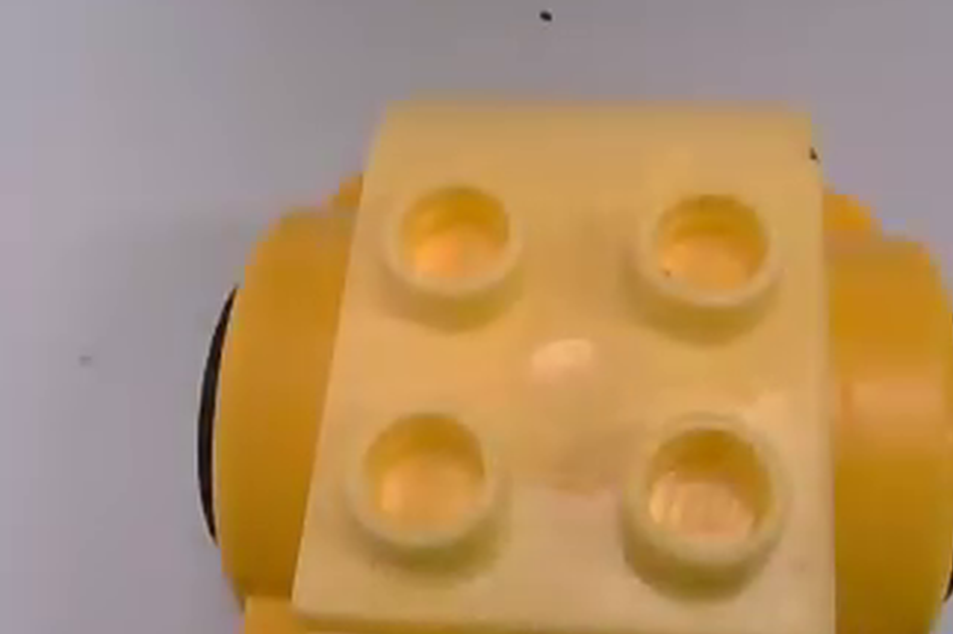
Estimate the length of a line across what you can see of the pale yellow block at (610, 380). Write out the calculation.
True size ≈ 3.1 cm
Opposite edges: (331, 373), (824, 386)
Size in the image = √((824 − 331)² + (386 − 373)²) = 493 px
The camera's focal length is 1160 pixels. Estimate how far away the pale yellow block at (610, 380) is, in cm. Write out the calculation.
Depth = focal length × true size ÷ size in the image = 1160 × 3.1 ÷ 493 = 7.3 cm
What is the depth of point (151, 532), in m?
0.11
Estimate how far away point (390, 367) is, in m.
0.07
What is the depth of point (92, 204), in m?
0.13
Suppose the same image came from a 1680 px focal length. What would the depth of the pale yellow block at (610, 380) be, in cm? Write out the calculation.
Depth = focal length × true size ÷ size in the image = 1680 × 3.1 ÷ 493 = 10.6 cm
